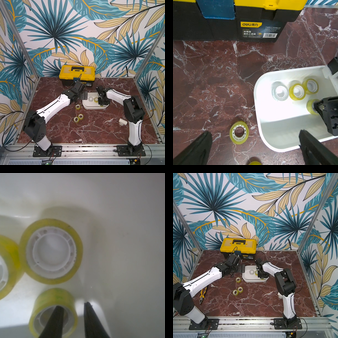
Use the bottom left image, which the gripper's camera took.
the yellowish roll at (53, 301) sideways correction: 17 mm to the left.
